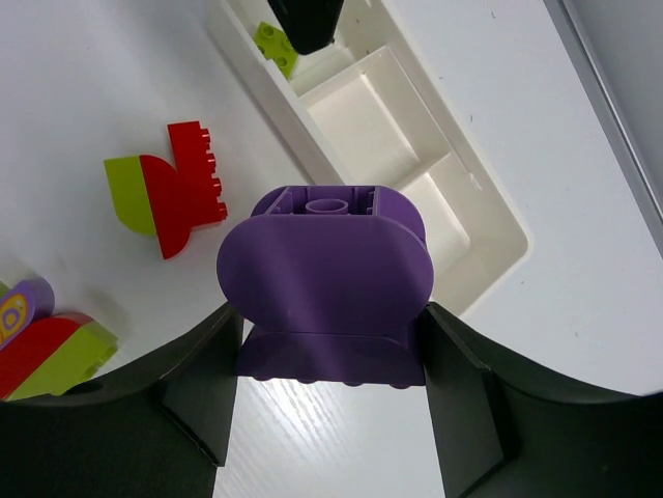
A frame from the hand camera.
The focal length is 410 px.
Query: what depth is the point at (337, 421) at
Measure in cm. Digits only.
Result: 29.8
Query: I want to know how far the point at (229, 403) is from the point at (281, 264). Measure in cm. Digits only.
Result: 4.9
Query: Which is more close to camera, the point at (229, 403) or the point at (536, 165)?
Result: point at (229, 403)
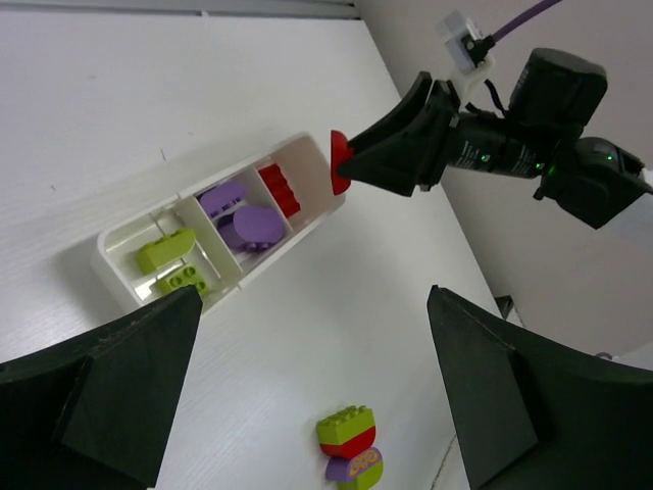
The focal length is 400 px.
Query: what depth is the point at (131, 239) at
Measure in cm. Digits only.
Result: 35.1
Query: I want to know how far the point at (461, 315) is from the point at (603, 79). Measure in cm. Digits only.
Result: 32.5
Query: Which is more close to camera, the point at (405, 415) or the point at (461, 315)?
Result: point at (461, 315)
